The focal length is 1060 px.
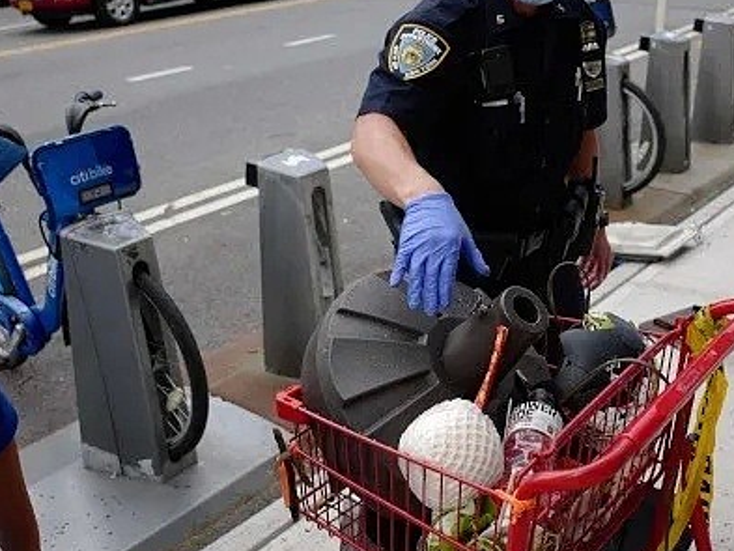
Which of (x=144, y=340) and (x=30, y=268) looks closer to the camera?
(x=144, y=340)

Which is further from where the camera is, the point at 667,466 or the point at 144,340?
the point at 144,340

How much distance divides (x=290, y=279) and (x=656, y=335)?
2.28 metres

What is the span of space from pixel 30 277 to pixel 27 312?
1.52 m

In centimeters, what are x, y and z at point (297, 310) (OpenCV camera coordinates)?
(-27, 14, 427)

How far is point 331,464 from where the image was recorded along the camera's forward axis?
74.6 inches

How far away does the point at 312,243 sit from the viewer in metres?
4.15

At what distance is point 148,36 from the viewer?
13.7 meters

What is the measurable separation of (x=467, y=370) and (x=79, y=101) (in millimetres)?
2786

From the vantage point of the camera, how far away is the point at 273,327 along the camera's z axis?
4380 mm

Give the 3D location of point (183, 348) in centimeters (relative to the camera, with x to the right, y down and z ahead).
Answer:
(-60, 24, 357)

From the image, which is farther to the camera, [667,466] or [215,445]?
[215,445]

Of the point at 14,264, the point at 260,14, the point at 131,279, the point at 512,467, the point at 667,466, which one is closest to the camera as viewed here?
the point at 512,467

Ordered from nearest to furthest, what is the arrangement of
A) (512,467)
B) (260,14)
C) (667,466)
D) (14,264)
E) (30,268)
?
1. (512,467)
2. (667,466)
3. (14,264)
4. (30,268)
5. (260,14)

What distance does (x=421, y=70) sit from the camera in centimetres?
236

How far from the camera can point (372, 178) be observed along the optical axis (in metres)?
2.29

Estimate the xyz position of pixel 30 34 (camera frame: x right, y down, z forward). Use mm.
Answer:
(-4691, -3368, 14945)

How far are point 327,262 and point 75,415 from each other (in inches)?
50.0

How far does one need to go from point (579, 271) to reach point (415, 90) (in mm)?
862

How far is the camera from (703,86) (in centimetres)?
718

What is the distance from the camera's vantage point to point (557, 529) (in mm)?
1703

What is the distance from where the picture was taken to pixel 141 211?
6804mm

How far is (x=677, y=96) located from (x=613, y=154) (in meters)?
0.88
